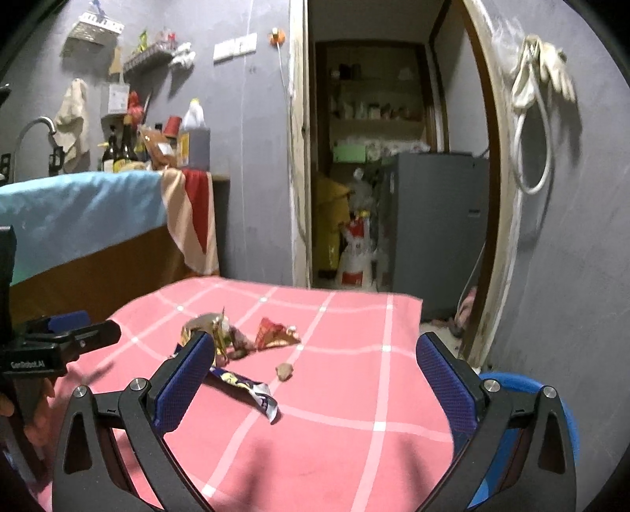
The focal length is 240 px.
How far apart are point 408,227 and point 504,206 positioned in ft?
1.500

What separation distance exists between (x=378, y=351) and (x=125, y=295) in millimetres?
447

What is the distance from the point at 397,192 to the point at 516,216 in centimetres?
52.7

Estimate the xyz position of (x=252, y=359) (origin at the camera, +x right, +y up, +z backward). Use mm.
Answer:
(-70, -113, -260)

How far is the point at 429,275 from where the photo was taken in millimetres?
1060

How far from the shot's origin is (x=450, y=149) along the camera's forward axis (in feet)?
4.629

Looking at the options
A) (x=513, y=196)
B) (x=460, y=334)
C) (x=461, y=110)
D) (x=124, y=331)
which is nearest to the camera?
(x=124, y=331)

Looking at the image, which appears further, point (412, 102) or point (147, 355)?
point (412, 102)

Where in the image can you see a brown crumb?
(284,370)

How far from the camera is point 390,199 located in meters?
1.130

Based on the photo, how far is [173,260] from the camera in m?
0.495

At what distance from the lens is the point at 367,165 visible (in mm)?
1573

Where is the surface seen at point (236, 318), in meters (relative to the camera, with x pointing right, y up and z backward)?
(-0.116, -0.087, -0.353)

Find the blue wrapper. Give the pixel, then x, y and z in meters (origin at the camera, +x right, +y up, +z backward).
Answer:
(246,384), at (-0.055, -0.102, -0.178)

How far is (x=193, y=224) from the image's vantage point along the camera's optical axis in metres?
0.551

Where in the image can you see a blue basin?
(523, 388)

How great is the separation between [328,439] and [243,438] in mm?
68

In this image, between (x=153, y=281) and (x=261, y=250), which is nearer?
(x=153, y=281)

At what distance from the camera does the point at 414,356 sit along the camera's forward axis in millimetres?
241

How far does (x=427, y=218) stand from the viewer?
98.5 centimetres
